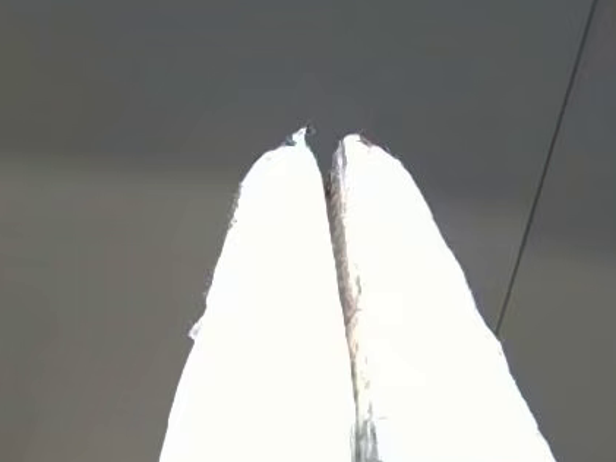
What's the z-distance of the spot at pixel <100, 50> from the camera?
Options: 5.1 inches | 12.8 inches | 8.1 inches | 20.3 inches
12.8 inches
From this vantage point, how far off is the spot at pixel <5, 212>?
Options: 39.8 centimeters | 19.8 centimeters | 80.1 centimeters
39.8 centimeters
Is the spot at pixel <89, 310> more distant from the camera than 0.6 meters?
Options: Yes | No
No
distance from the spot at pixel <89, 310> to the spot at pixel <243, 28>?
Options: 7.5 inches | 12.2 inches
7.5 inches
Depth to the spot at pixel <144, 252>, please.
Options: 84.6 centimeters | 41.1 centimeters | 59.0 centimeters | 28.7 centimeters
41.1 centimeters
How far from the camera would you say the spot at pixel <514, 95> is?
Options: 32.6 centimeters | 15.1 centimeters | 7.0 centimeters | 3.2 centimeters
32.6 centimeters
